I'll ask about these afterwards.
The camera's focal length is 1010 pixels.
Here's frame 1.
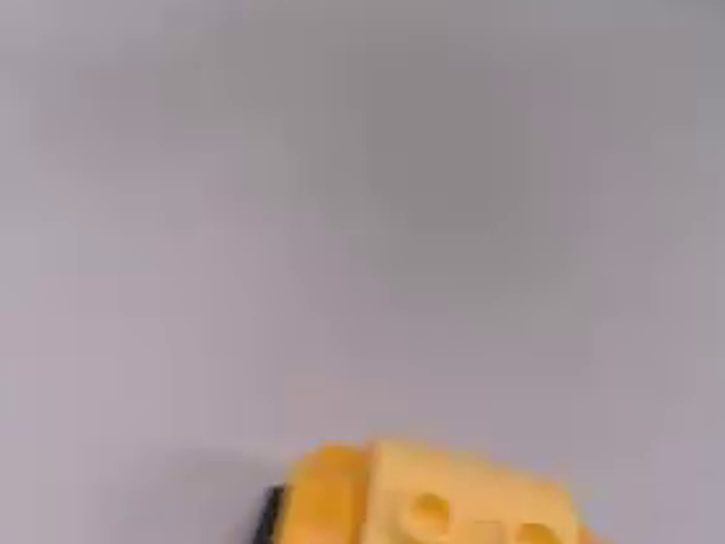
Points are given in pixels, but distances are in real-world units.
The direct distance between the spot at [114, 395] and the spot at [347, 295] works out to 6 centimetres.
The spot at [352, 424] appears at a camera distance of 21 centimetres.
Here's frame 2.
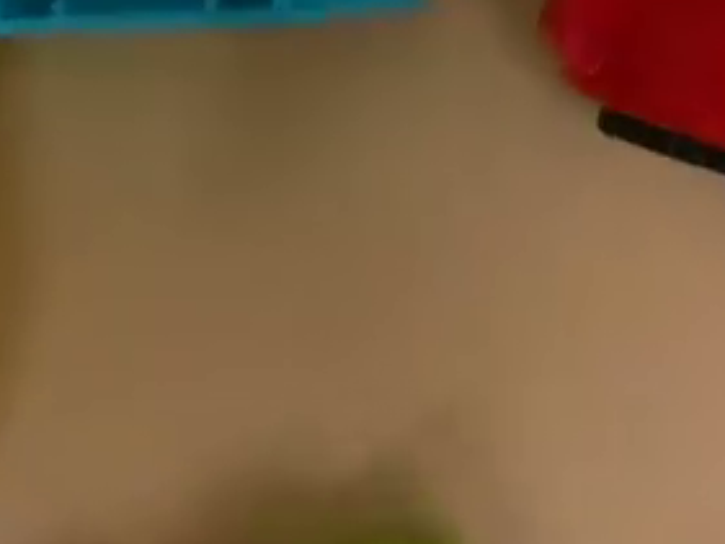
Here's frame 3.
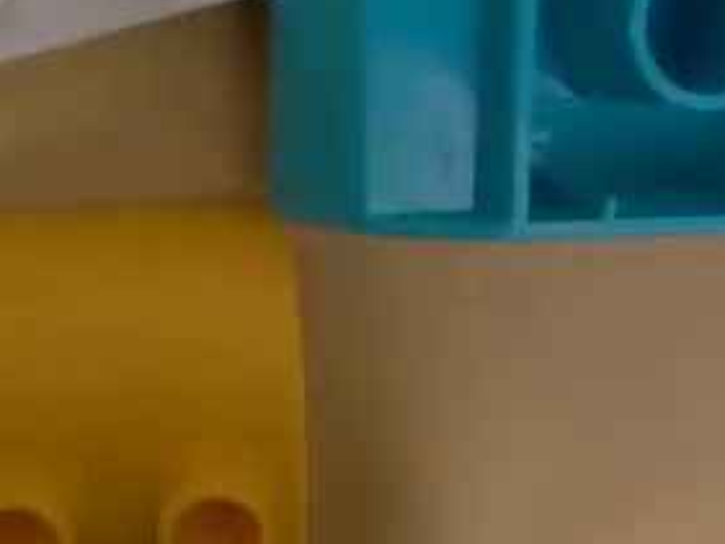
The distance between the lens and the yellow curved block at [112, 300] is 8 centimetres.
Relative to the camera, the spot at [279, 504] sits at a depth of 8 centimetres.
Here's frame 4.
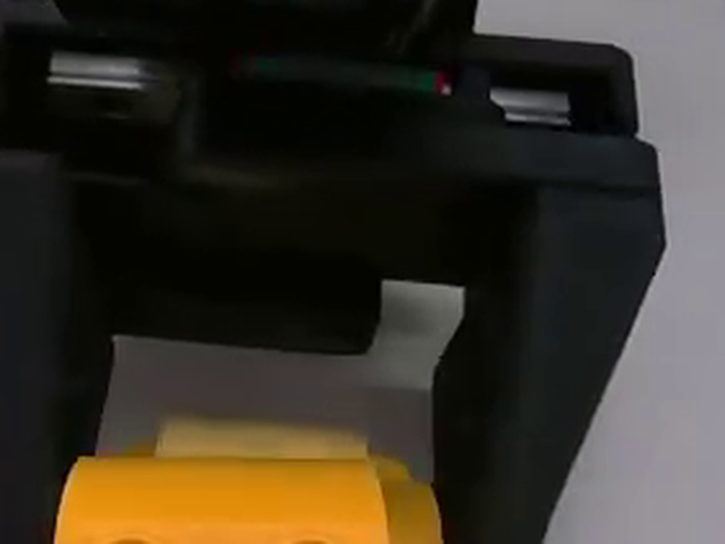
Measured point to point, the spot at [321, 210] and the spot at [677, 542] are 9 centimetres apart.
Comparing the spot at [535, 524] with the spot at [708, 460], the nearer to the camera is the spot at [535, 524].
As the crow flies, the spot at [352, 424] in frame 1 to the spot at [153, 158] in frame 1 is 9 centimetres.
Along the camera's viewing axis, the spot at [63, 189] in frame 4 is 14 centimetres out.
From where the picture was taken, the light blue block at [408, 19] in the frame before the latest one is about 8 centimetres away.
